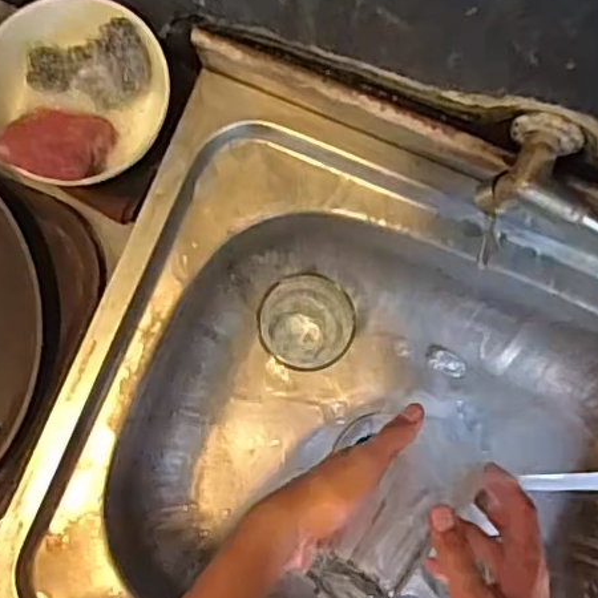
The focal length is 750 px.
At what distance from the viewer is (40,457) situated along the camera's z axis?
1.885 ft

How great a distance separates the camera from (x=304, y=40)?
54.1 cm

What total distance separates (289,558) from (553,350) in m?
0.368

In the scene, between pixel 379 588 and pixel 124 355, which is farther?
pixel 124 355

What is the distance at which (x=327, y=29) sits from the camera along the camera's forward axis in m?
0.518

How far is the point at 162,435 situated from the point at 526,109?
39.9cm

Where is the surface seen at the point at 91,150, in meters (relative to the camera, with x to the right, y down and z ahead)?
(-0.161, -0.114, 0.578)

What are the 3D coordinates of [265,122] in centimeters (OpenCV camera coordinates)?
(-2.8, -14.1, 61.5)

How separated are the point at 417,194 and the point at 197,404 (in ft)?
0.915

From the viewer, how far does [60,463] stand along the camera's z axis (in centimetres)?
57.7

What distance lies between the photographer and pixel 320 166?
0.625 m

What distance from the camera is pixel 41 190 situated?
625 millimetres

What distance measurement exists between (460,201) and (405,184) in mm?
47

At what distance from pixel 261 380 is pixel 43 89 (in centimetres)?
32.6

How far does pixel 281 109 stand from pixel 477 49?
0.635 feet

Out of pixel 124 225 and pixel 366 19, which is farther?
pixel 124 225

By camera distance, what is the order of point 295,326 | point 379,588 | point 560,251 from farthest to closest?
1. point 295,326
2. point 560,251
3. point 379,588

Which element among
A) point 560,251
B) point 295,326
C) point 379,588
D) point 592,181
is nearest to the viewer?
point 379,588

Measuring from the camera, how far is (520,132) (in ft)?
1.754

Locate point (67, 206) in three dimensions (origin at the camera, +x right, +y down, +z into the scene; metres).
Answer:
(-0.195, -0.078, 0.624)

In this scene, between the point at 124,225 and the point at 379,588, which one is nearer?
the point at 379,588

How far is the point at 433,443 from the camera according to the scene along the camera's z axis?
0.725m

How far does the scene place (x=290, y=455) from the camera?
28.22 inches
